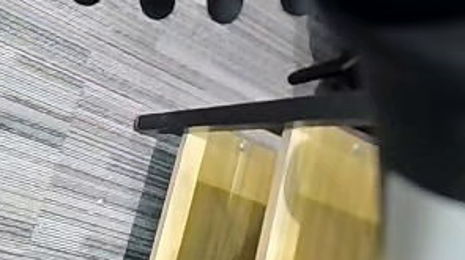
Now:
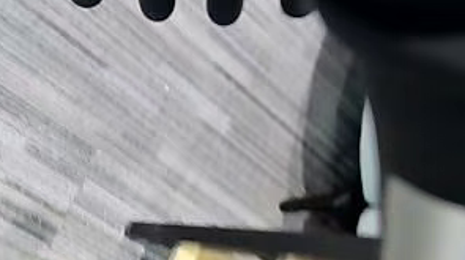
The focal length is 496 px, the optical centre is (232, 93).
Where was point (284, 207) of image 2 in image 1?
[293, 80]
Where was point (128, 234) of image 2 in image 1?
[137, 127]
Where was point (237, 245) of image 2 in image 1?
[245, 122]
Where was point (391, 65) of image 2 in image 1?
on the gripper
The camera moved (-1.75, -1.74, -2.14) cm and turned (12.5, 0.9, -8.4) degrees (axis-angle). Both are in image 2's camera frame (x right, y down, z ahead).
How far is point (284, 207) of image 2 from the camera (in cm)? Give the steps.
In image 1: (293, 80)
Lens distortion: small
With the camera's turn undone = (293, 80) rotated by (-12.5, -0.9, 8.4) degrees = (279, 198)
Disparity in y = 198 - 207 = -9 px, too small to triangulate
Estimated depth ≈ 92.3 cm
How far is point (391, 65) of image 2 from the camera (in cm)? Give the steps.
In image 1: it moves with the camera, so can't triangulate
Estimated depth ≈ 5.8 cm
